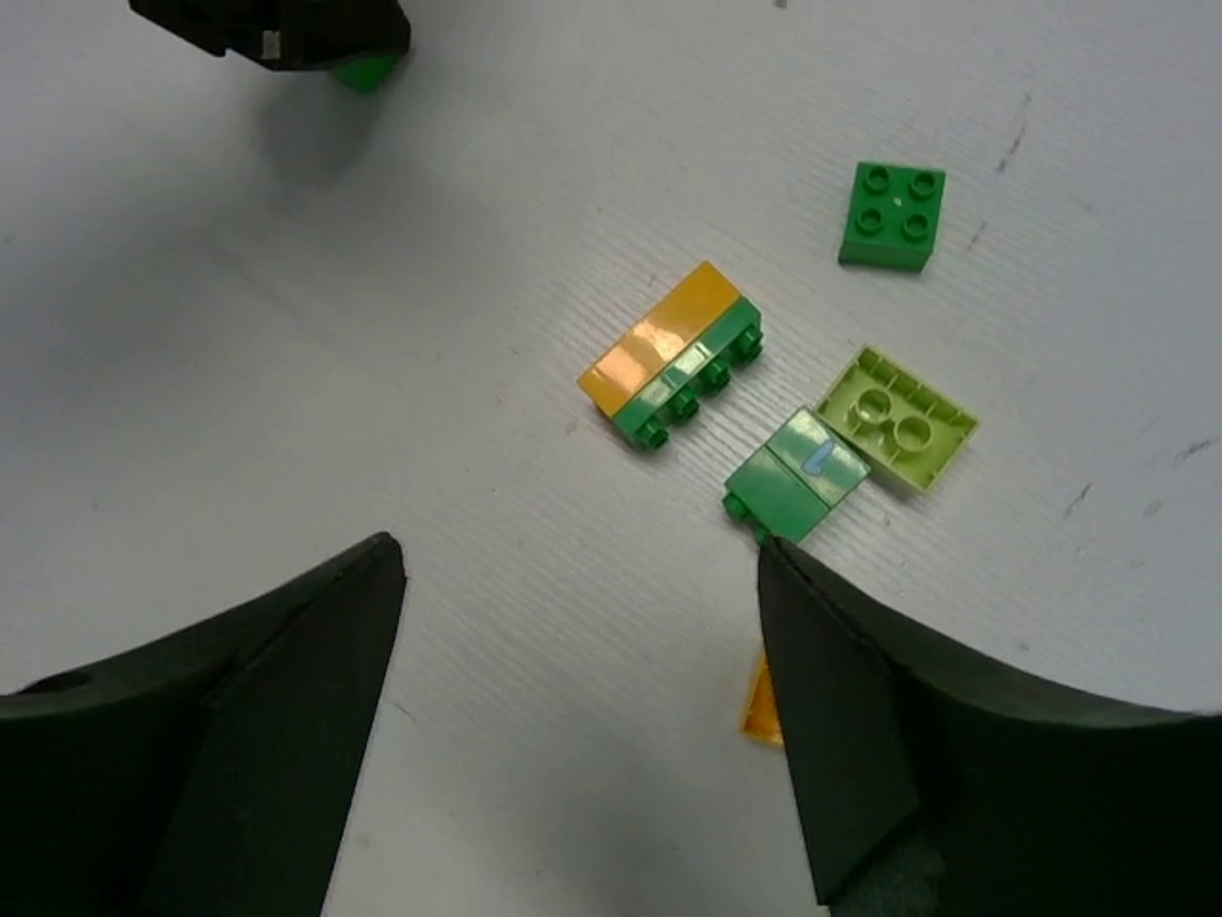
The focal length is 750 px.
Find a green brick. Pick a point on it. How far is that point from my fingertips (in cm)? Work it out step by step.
Where the fingertips would meet: pixel (579, 553), depth ≈ 14.9 cm
Green brick: pixel (898, 199), depth ≈ 26.6 cm
Forward = object depth - fingertip depth = 26.6 - 14.9 = 11.7 cm
Right of the fingertips ≈ 10.9 cm
Down from the fingertips ≈ -11.3 cm
Total distance = √(forward² + right² + down²) = √(11.7² + 10.9² + (-11.3)²) = 19.6 cm
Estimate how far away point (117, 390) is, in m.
0.338
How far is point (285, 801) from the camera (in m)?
0.096
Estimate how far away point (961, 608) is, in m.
0.265
